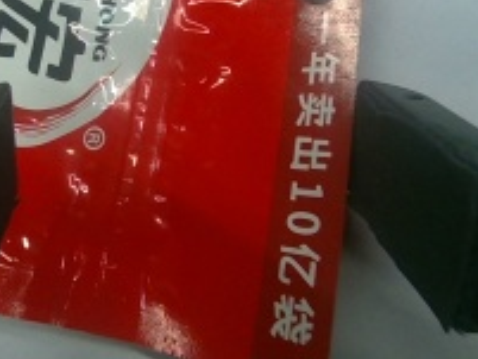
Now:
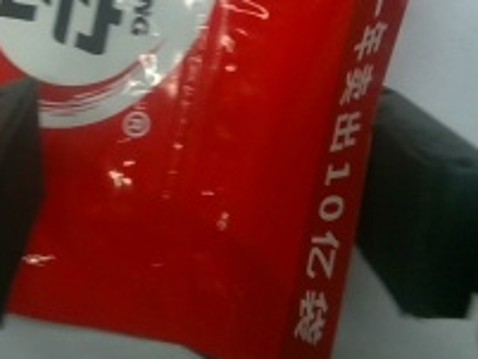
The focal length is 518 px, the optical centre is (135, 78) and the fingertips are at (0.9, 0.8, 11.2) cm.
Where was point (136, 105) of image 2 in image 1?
[94, 121]
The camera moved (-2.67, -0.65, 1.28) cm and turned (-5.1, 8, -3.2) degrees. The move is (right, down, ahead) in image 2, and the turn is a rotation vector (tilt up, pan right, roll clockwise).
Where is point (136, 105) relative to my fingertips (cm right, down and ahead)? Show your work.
Match in image 1: (94, 121)
Lens distortion: small
Corrected for the turn = (94, 121) rotated by (5.1, -8, 3.2) degrees = (19, 71)
Parallax in x = 19 - 136 = -117 px
Pixels from centre = 19 - 135 = -116 px
Depth = (focal length · move right - pixels from centre · move ahead) / parallax = (518 · (-2.67) - (-116) · 1.28) / (-117) = (-1383.06 - (-148.48)) / (-117) = -1234.58 / (-117) = 10.6 cm
Right of the camera = (x - centre x) · depth / focal length = (136 - 135) · 10.6 / 518 = 0.0 cm
Down from the camera = (y - centre y) · depth / focal length = (105 - 78) · 10.6 / 518 = 0.6 cm
From the fingertips = (right, down, depth) - fingertips = (0.0, 0.6, 10.6) - (0.9, 0.8, 11.2) = (-0.9, -0.2, -0.6) cm
Between the fingers? yes
